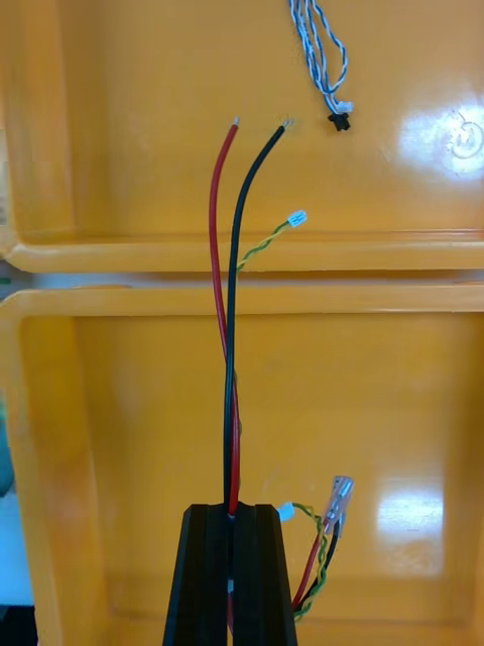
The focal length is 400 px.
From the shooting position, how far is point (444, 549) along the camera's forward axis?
0.314 meters

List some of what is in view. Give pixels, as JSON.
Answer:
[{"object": "thin yellow-green cable", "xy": [264, 241]}, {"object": "black cable", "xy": [232, 304]}]

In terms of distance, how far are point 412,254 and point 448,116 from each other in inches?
4.34

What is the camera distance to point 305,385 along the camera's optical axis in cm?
28.6

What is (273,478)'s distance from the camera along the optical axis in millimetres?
304

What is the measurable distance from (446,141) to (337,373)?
166 mm

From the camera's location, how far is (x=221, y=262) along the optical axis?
0.206 meters

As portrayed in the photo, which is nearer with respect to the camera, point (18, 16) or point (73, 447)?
point (18, 16)

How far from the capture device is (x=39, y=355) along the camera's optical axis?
237 mm

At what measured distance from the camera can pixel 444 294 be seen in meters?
0.206

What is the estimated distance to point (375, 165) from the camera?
25.3 centimetres

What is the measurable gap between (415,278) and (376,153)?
0.302ft

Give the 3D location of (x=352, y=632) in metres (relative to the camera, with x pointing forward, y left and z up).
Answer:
(0.327, -0.099, -0.257)

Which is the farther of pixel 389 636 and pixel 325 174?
pixel 389 636

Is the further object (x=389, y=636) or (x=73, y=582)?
(x=389, y=636)

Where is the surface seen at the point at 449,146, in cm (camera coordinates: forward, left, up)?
(24.9, -13.6, 11.1)

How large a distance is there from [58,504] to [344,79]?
0.326 m

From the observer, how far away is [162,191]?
0.860ft
